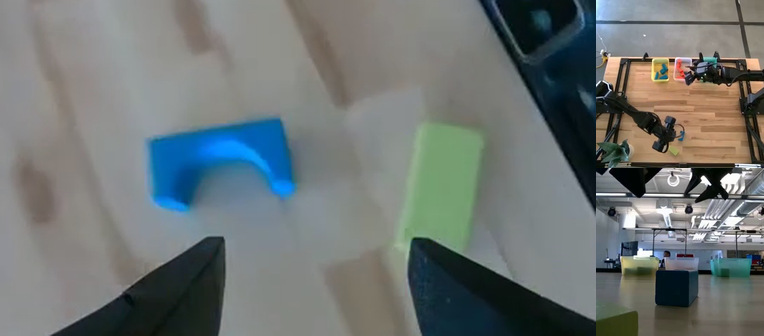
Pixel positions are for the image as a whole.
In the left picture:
Operator: Gripper pointing at the arch near (223, 141) with under 2.3cm of offset from its axis? (yes/no)
Robot: no
Operator: find the forward offset of the black frame rail near (564, 106) from the fingertips along the gripper's axis
I need it in centimeters. Digits only.
Robot: 12.7
Operator: Lining up with the black frame rail near (564, 106) — what's the left/right and up/down move for the gripper in centimeters?
Robot: right: 12.8, then up: 1.3
Operator: depth from camera for the arch near (223, 141)
I need it in centimeters. Digits only.
Robot: 19.9
Operator: Determine if the end effector, advanced 7cm along its pointing direction, would still be short of the green block near (437, 184). (yes/no)
Robot: yes
Operator: left or right of the jaws: the green block near (437, 184)
Robot: right
